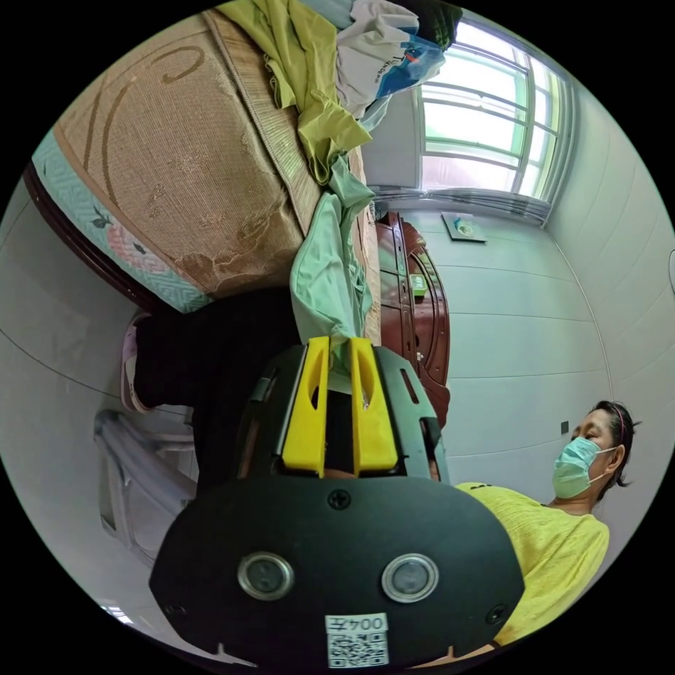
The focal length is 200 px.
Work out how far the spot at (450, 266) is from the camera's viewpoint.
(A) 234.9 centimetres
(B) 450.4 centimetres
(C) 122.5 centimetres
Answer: (A) 234.9 centimetres
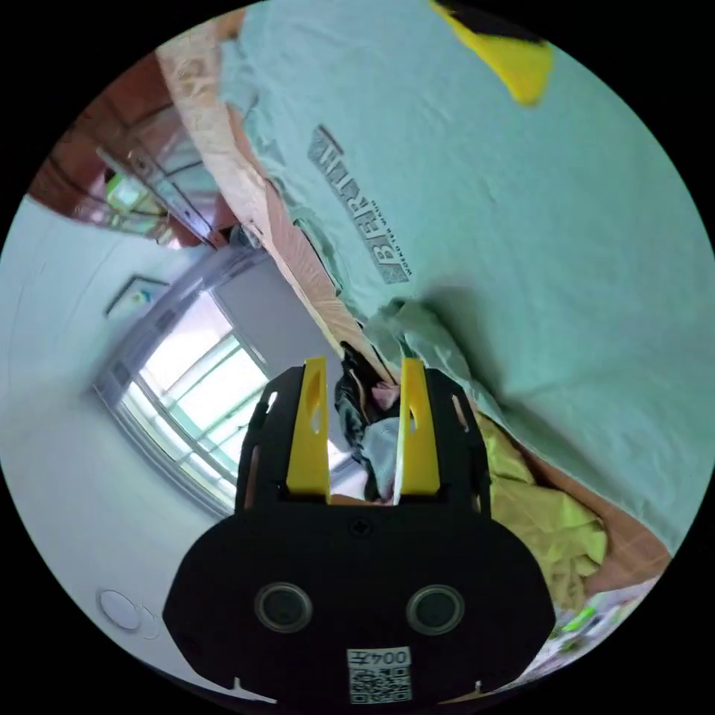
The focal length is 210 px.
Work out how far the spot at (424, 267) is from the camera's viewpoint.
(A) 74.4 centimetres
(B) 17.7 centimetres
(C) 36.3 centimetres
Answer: (B) 17.7 centimetres
